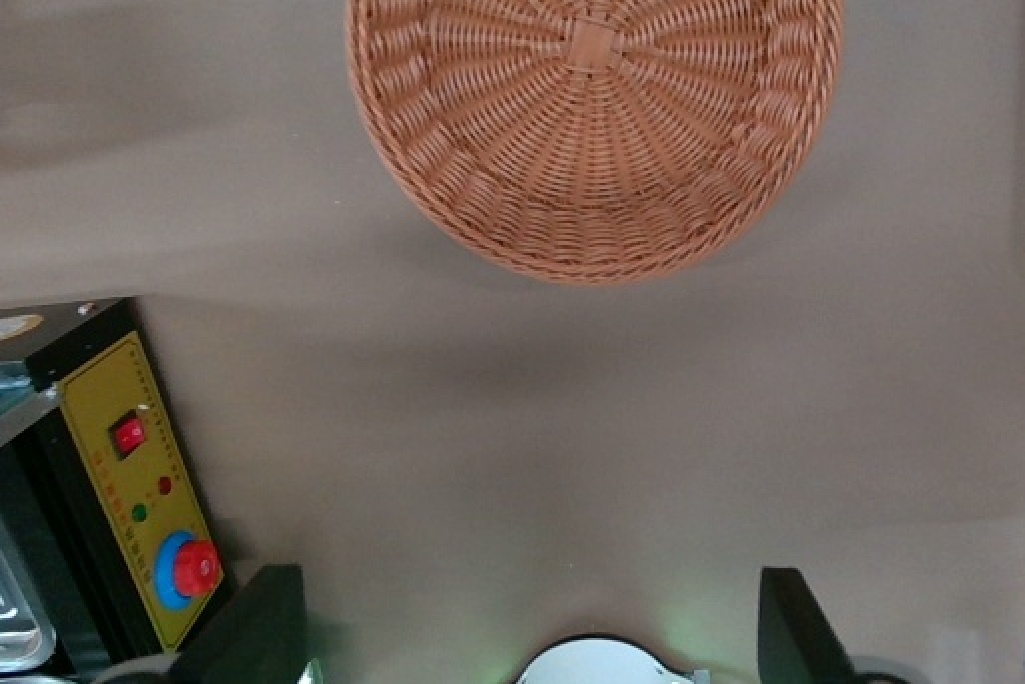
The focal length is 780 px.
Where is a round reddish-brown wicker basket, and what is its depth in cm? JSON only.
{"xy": [597, 26], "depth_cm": 49.0}
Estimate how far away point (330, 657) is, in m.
0.711
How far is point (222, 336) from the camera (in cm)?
58.9
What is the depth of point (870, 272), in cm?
56.4
